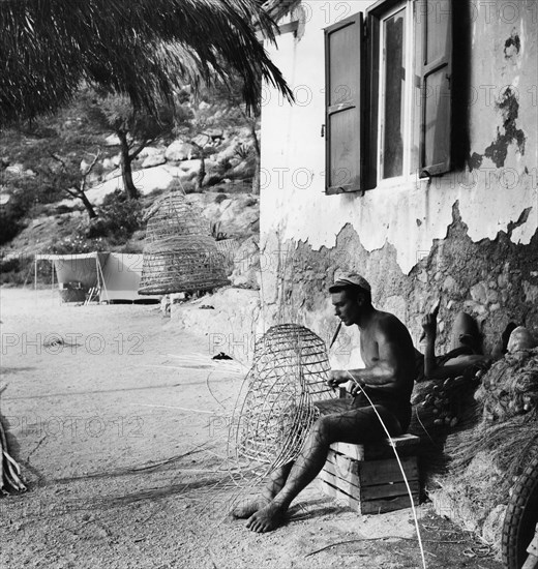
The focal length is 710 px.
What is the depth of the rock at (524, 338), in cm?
452.0
